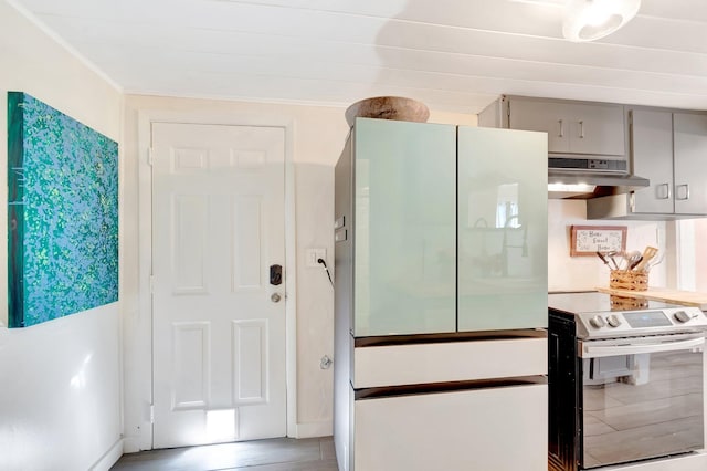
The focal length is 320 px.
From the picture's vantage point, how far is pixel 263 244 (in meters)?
2.07

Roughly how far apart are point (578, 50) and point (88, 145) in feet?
8.06

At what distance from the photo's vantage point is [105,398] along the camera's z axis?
5.83ft

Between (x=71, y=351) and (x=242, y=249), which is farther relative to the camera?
(x=242, y=249)

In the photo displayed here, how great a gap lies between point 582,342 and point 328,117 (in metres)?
1.94

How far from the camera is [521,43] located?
4.87 feet

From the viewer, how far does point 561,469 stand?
5.61ft

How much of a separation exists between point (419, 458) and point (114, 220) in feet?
6.66

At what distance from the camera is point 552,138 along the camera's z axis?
6.57ft

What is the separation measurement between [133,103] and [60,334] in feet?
4.44

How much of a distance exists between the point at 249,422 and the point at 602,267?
2786mm

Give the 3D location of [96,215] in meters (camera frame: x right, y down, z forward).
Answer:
(-1.35, -0.11, 1.70)

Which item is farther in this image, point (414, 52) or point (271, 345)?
point (271, 345)

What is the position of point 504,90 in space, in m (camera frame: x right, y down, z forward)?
(0.91, -0.87, 1.95)

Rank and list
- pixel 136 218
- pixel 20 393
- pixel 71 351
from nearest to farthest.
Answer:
pixel 20 393
pixel 71 351
pixel 136 218

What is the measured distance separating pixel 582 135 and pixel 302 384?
240cm

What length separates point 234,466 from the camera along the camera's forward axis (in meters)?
1.82

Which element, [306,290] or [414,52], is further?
[306,290]

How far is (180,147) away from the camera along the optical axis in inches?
78.5

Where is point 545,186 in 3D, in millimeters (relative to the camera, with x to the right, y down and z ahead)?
(918, -235, 1549)

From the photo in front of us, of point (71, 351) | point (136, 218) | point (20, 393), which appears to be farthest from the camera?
point (136, 218)

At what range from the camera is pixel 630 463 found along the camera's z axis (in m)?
1.69

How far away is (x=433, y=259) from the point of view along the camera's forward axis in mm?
1431
